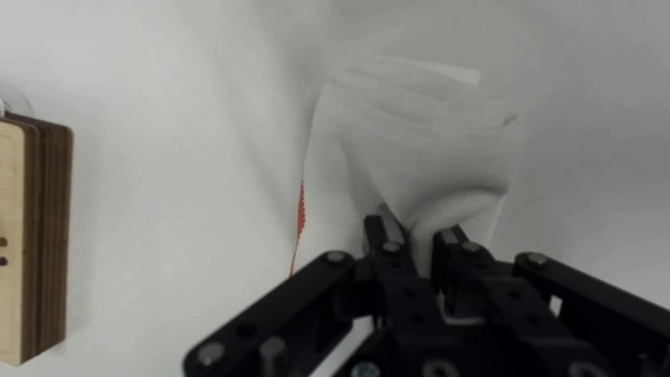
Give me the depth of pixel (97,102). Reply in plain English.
About 9.2 inches.
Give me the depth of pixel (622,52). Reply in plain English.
About 6.7 inches.
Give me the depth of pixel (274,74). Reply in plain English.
About 8.1 inches.
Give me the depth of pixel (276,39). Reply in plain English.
About 8.0 inches.
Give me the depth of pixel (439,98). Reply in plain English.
About 6.7 inches.
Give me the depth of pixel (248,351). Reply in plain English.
About 3.3 inches.
